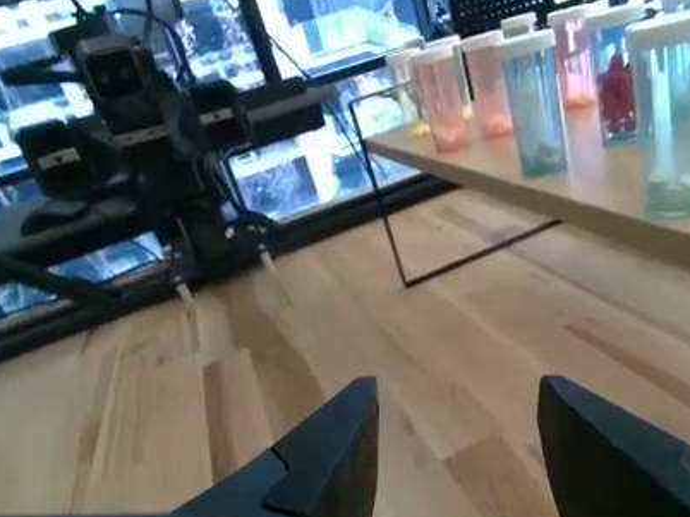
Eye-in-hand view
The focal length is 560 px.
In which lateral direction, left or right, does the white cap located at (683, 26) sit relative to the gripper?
right
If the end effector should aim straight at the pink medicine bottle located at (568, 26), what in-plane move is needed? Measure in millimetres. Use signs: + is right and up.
(86, 96)
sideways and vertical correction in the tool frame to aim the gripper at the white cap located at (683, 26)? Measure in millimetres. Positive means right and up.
(71, 75)
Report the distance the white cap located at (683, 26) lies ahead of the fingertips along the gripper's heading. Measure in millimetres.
90
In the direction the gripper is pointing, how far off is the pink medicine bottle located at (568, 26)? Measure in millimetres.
293
